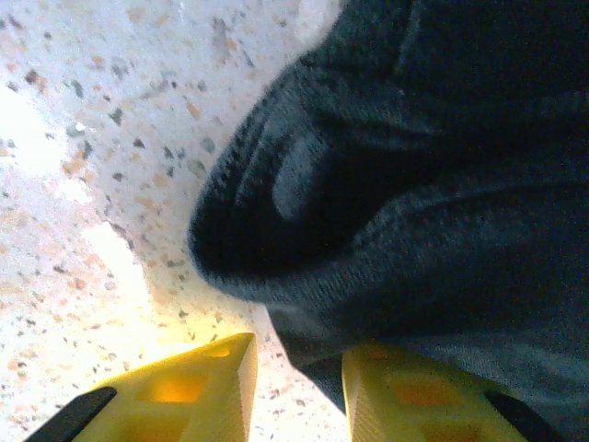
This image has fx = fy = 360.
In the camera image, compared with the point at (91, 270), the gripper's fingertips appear lower.
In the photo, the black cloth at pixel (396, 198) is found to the right of the gripper.
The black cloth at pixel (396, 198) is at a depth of 7.0 centimetres.
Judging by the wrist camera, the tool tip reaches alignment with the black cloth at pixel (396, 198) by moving up.
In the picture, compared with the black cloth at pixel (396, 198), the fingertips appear lower.
